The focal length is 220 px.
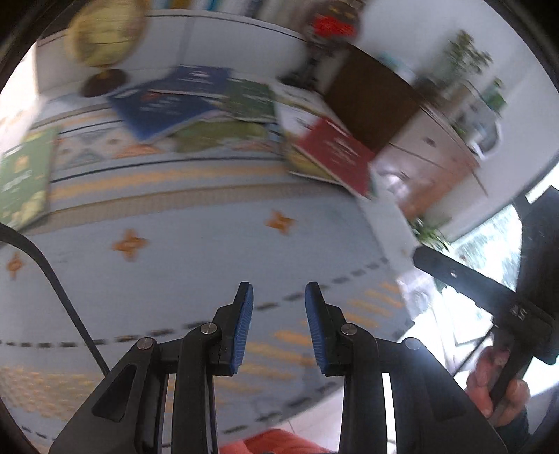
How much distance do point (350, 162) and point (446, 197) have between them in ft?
4.465

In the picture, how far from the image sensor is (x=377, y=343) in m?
0.064

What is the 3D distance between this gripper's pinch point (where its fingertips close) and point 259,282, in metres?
0.114

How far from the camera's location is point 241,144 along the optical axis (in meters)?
0.337

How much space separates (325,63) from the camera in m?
0.544

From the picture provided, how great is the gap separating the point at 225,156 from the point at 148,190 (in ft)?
0.434

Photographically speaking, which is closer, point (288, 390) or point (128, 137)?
point (288, 390)

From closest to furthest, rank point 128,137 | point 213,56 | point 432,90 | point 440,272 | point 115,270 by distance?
point 440,272
point 115,270
point 128,137
point 213,56
point 432,90

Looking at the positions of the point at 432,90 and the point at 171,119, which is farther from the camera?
the point at 432,90

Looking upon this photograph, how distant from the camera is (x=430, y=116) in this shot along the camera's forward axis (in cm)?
40.5

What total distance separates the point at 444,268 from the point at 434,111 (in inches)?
21.37

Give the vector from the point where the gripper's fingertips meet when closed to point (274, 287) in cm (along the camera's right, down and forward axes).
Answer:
(-0.3, 2.9, 11.4)

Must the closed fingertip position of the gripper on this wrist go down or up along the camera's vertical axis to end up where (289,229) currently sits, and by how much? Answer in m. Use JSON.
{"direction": "up", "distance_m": 0.039}

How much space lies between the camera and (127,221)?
0.208 metres

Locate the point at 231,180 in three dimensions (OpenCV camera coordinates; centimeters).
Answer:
(-6.6, -7.5, 29.5)

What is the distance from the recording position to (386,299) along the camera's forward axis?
0.996 feet

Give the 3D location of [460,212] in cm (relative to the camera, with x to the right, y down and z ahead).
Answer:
(139.9, -15.4, 119.0)

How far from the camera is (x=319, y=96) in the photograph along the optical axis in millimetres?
622

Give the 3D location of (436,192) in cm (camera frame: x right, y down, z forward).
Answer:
(104.0, -26.1, 109.8)

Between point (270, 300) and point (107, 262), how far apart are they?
0.192 meters

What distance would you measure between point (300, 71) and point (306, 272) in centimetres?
64.4

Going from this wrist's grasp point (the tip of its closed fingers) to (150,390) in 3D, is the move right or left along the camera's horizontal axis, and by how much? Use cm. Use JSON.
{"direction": "left", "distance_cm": 4.0}

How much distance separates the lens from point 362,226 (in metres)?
0.359

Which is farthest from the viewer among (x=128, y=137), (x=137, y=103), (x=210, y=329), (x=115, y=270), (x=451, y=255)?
(x=451, y=255)

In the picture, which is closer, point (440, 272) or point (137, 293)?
point (440, 272)

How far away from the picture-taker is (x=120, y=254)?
7.42 inches

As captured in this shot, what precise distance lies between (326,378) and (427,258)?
18.3 cm
